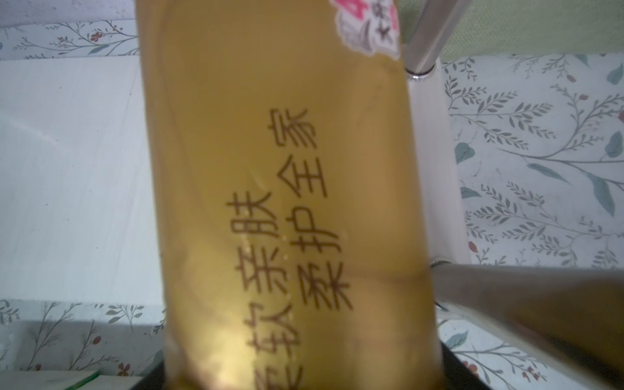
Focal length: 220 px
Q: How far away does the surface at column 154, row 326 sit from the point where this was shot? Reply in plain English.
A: The distance between the lens and the surface at column 154, row 326 is 20.7 centimeters.
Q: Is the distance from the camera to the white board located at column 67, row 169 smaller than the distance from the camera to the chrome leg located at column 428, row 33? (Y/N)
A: N
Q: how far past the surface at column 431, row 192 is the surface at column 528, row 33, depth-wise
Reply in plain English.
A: Measured from the camera, the surface at column 528, row 33 sits behind the surface at column 431, row 192 by 4.4 centimeters.
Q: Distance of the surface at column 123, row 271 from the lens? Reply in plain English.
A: In camera coordinates, the surface at column 123, row 271 has a depth of 15.4 centimeters.
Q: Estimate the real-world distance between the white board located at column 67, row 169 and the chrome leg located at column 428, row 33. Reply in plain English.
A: Measured in 3D, the distance from the white board located at column 67, row 169 to the chrome leg located at column 428, row 33 is 29.7 centimeters.
